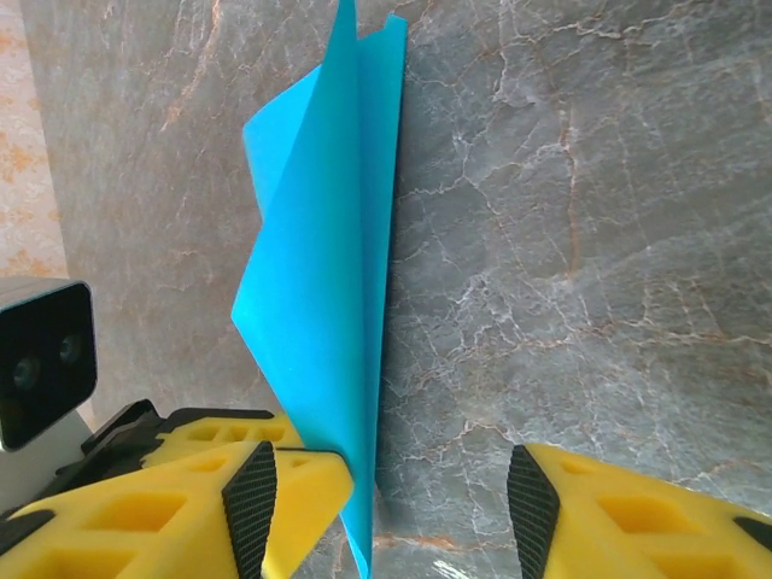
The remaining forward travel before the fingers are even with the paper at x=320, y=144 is 0.07 m.
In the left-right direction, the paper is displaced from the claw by 0.02 m to the left.
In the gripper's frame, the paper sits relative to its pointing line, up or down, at 0.05 m up.
